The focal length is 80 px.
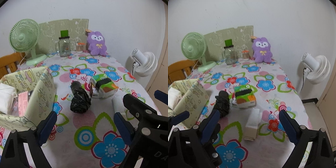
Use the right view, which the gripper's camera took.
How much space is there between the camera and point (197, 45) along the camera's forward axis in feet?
1.25

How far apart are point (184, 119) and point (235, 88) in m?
0.18

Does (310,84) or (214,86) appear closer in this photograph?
(214,86)

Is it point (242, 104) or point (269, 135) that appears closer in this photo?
point (269, 135)

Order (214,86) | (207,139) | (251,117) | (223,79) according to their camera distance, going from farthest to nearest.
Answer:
(223,79), (214,86), (251,117), (207,139)

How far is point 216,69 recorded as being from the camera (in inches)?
20.15

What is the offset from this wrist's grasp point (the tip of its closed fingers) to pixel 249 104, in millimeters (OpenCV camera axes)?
(-4, 15, 93)

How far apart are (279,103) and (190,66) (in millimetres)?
904

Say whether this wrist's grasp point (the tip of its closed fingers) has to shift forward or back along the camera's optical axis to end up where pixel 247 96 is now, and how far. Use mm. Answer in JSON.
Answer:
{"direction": "forward", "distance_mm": 98}

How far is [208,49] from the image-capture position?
60.6 cm

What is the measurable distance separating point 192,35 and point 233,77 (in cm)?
41.1

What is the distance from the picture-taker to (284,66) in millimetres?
718

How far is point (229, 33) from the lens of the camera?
54.1 cm

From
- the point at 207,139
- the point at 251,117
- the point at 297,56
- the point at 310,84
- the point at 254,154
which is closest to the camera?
the point at 207,139

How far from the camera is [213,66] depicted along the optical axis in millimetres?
577

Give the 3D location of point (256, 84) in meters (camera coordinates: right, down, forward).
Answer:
(0.020, 0.002, 0.342)

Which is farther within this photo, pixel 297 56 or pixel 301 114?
pixel 297 56

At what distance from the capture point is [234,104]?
0.24 metres

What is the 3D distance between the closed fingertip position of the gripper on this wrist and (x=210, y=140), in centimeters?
7.8

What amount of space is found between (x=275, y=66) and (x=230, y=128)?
0.44 metres

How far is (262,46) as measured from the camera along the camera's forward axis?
515 millimetres

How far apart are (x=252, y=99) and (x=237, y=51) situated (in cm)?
54.7

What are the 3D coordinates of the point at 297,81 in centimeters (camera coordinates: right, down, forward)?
(53.2, -4.0, 81.0)

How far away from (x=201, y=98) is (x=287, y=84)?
354mm

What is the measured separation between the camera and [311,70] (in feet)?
1.75

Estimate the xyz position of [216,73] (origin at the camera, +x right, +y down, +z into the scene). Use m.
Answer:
(-0.222, -0.068, 0.463)

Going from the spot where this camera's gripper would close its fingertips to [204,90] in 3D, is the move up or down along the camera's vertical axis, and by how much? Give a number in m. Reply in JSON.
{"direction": "up", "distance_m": 0.022}
